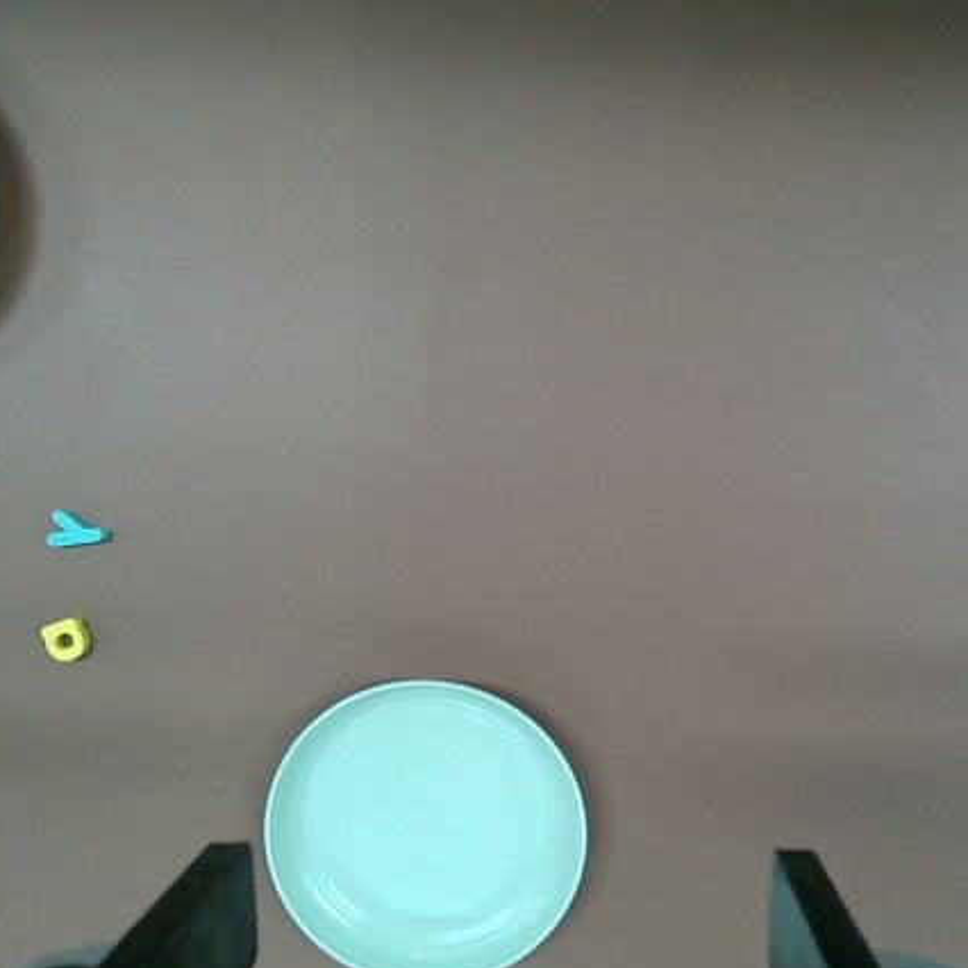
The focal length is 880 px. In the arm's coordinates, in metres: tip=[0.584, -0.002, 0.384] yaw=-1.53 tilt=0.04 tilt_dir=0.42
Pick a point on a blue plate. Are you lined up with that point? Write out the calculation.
Blue plate: pixel (423, 816)
Where the gripper would land: (564, 596)
Gap right in the picture ≈ -0.092 m
Gap up in the picture ≈ -0.140 m
Picture right, in the arm's axes = (cos(yaw), sin(yaw)) = (cos(-1.53), sin(-1.53)) = (0.041, -0.999)
Picture up, in the arm's axes = (-sin(yaw), cos(yaw)) = (0.999, 0.041)
Move = gap right × picture right + gap up × picture up = -0.092 × (0.041, -0.999) + (-0.140) × (0.999, 0.041) = (-0.144, 0.086) m
New position = tip + move = (0.584, -0.002) + (-0.144, 0.086) = (0.440, 0.084) m
Length of the move = √((-0.144)² + 0.086²) = 0.168 m
Lined up (within 0.02 m)? 0.168 ≥ 0.02, so no
